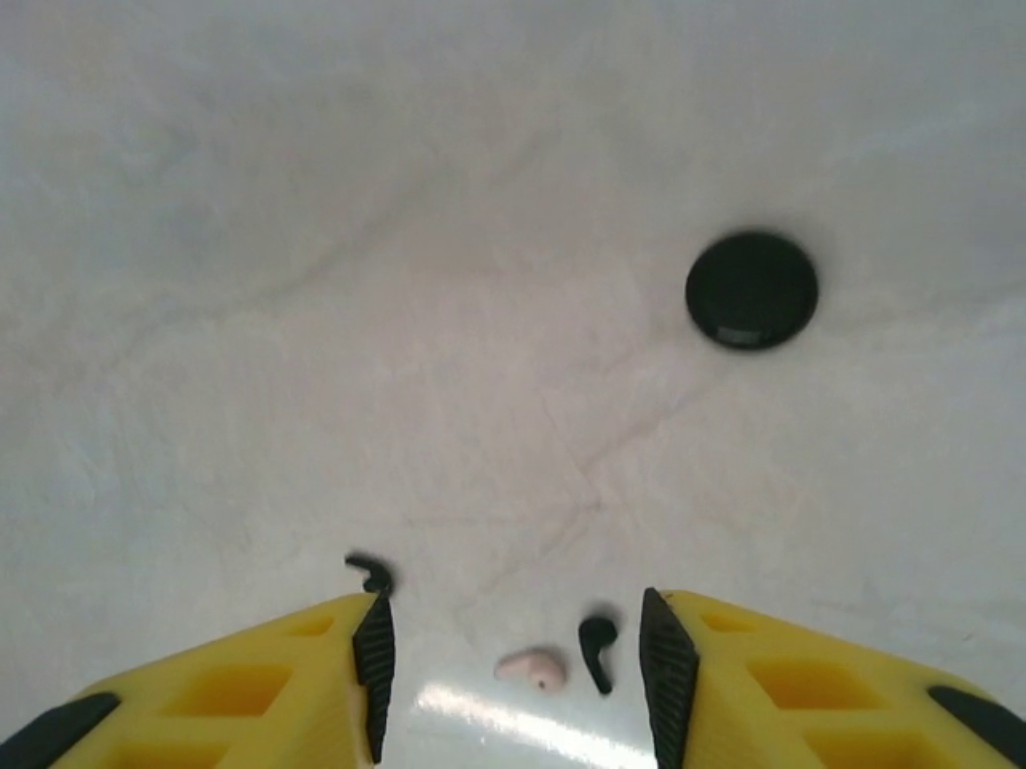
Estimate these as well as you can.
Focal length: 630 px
With the photo rotated by two full turns, is the black stemmed earbud at column 369, row 567 to the right or left of the loose pinkish-white earbud at column 531, row 667?
left
Quick one: tapping the loose pinkish-white earbud at column 531, row 667 to move it farther from the black stemmed earbud at column 369, row 567. left or right side, as seen in the image?
left
